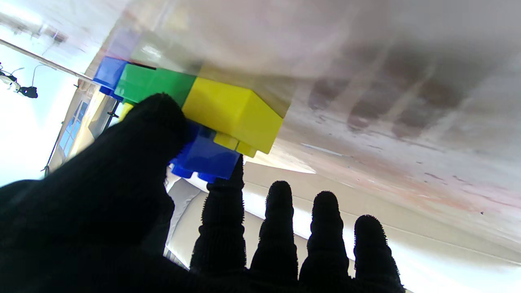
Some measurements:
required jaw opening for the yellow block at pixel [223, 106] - 2.2 centimetres
